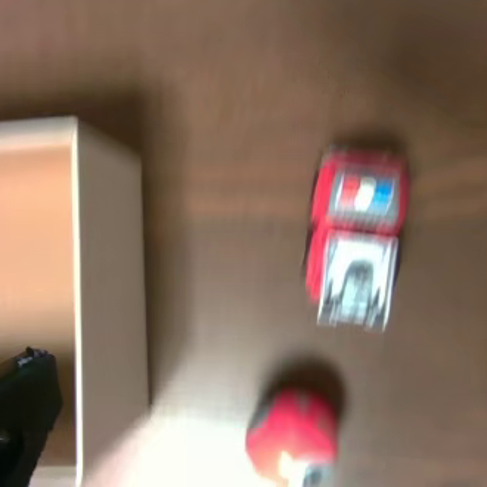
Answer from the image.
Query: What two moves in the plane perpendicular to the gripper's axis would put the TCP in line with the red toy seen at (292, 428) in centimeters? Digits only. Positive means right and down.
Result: 0.8, 15.8
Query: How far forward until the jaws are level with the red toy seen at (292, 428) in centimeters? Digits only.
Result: 13.3
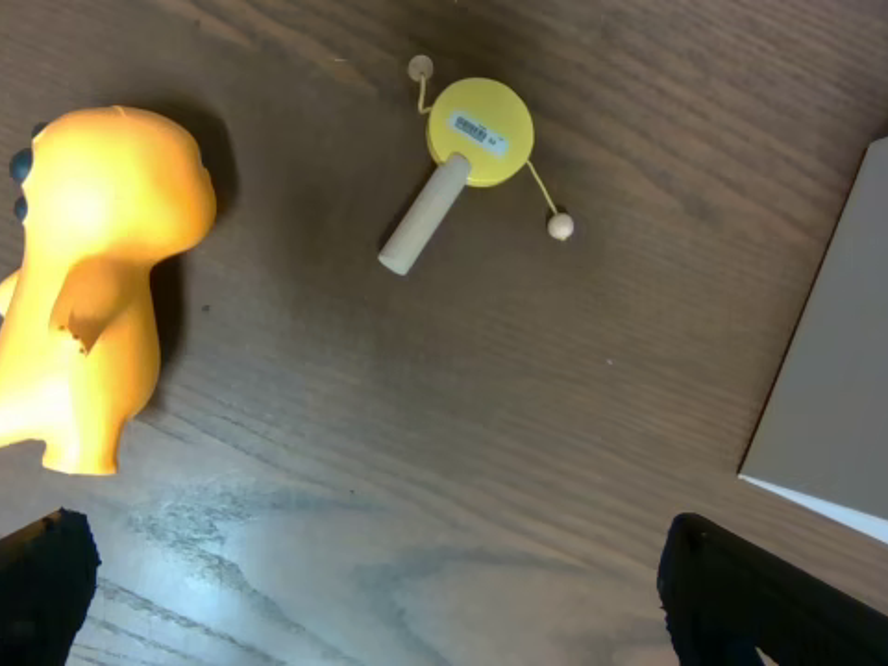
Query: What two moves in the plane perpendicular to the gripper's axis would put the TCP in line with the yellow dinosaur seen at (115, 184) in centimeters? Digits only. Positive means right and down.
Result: -8.9, -2.7
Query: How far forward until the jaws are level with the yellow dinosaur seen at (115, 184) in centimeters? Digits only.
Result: 14.2
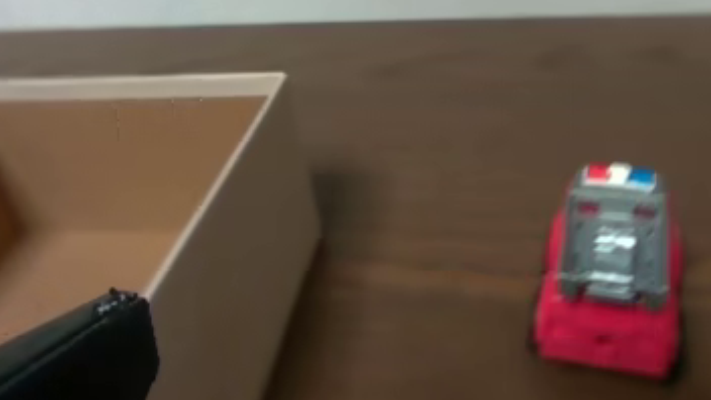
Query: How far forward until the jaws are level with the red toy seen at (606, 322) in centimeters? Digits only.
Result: 11.7
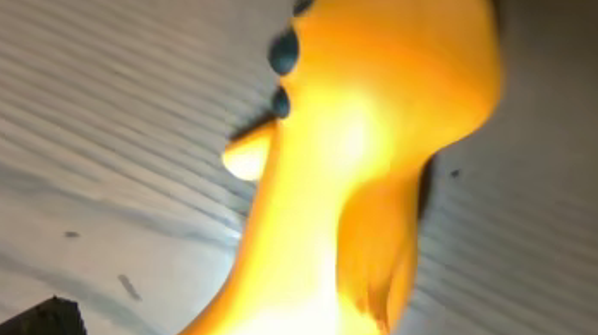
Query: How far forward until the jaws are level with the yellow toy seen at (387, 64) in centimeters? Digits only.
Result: 7.0
